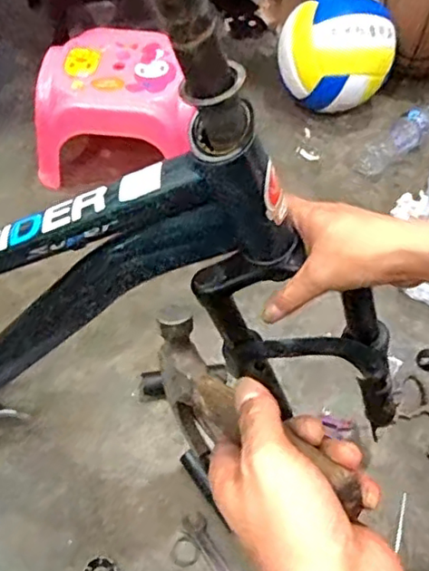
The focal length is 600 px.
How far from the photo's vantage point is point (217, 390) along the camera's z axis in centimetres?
37.8

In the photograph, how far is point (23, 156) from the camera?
42.81 inches

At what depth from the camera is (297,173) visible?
1099mm

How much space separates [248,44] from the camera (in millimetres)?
1306

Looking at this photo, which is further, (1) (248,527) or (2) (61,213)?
(2) (61,213)

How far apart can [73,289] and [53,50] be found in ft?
2.003

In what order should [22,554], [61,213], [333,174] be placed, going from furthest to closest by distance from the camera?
1. [333,174]
2. [22,554]
3. [61,213]

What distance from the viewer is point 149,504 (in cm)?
74.7

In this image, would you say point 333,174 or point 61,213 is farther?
point 333,174

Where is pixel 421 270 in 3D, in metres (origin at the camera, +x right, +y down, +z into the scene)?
(0.142, -0.009, 0.426)

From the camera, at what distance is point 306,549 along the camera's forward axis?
10.45 inches

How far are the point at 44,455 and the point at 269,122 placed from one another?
2.389 feet

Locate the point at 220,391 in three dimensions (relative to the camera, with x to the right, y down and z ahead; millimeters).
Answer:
(3, 68, 378)

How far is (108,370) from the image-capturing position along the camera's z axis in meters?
0.835

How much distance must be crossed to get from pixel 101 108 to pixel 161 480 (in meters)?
0.557

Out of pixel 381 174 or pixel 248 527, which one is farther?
pixel 381 174

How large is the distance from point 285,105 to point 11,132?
0.522m

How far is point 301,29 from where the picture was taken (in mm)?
1055

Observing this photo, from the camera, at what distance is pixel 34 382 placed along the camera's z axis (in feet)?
2.735

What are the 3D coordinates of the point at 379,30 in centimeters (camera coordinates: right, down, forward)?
(27.5, -42.7, 105.7)

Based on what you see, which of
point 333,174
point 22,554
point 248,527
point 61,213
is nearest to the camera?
point 248,527

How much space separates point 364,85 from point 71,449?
798 mm

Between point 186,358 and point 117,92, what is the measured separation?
638 millimetres
